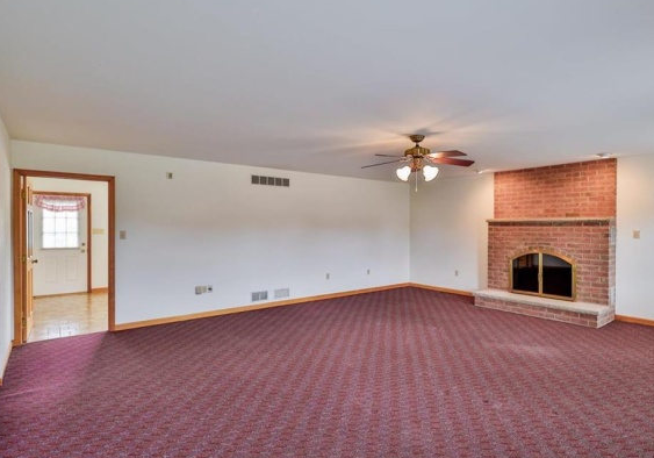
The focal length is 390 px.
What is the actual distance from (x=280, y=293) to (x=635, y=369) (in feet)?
15.6

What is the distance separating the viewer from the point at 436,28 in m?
1.99

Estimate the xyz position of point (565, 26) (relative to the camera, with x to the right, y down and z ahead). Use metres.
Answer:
(1.20, -1.02, 1.97)

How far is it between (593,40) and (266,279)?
5.34 metres

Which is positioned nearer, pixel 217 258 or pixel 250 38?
pixel 250 38

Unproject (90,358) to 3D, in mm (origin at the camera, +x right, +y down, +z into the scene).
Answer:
(-2453, 1341, 3938)

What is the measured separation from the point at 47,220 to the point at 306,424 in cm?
744

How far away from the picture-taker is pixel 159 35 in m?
2.03

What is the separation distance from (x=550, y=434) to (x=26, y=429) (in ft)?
11.5

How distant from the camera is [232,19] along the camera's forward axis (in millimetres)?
1882

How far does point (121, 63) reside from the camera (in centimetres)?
237

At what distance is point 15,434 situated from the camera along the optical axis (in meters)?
2.49

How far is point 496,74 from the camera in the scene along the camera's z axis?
2583mm

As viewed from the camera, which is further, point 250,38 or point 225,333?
point 225,333

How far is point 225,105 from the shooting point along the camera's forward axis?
10.5 ft

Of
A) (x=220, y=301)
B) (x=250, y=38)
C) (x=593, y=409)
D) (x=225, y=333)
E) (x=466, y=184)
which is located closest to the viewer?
(x=250, y=38)

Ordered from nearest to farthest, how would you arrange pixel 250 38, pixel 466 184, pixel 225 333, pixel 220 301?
pixel 250 38, pixel 225 333, pixel 220 301, pixel 466 184

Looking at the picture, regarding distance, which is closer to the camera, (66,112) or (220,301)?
(66,112)

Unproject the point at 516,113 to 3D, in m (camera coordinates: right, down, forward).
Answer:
(1.67, -1.02, 3.43)

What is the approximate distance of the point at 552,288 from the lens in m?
6.21

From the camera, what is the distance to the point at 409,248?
8.62 metres

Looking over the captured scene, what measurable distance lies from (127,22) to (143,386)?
9.16ft

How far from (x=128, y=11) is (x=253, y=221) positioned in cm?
461
